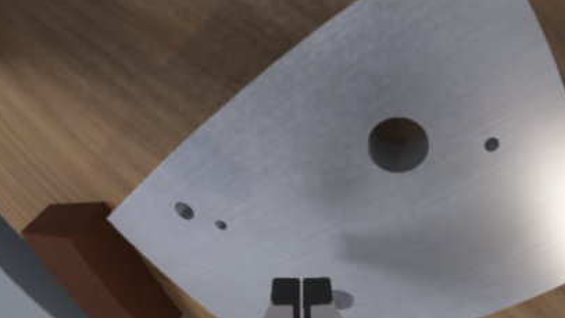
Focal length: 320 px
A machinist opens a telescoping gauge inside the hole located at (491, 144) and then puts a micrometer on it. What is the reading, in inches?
0.2

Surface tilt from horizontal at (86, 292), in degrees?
0

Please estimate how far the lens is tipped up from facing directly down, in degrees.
35

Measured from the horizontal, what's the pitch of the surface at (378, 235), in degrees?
0

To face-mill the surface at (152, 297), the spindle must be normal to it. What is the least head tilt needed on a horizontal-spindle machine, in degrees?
0

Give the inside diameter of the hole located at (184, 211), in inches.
0.4

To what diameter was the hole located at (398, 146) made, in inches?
0.8

